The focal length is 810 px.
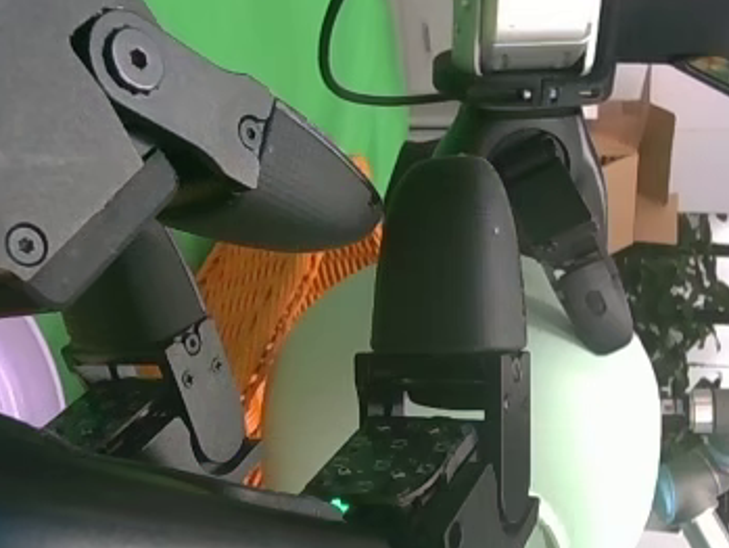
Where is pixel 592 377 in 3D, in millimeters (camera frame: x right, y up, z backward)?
(99, -45, -345)

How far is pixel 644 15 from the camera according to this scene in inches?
13.87

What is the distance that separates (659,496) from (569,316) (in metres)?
1.495

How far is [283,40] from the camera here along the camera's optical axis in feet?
1.991

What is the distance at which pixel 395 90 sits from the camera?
867mm

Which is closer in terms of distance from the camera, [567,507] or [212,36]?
[567,507]

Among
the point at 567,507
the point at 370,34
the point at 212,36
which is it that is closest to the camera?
the point at 567,507

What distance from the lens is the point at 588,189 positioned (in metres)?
0.386

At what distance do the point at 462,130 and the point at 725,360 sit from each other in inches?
210.22

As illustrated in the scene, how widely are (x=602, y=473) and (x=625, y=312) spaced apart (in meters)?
0.075

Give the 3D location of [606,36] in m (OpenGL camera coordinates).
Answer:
(0.104, 0.101, -0.352)

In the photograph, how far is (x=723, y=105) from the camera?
266.6 cm

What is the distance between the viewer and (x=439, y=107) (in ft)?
8.533

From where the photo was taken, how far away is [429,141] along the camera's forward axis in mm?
1513

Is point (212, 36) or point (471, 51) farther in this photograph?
point (212, 36)

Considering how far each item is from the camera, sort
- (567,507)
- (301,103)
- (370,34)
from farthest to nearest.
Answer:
(370,34), (301,103), (567,507)

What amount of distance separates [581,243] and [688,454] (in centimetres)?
141.5

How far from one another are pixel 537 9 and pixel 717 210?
2910 millimetres

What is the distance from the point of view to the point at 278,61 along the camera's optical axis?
1.966 feet

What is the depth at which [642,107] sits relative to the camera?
2.576m

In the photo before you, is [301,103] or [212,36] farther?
[301,103]

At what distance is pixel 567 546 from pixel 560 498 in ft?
0.081

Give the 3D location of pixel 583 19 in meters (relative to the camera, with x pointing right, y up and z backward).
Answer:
(0.090, 0.104, -0.340)
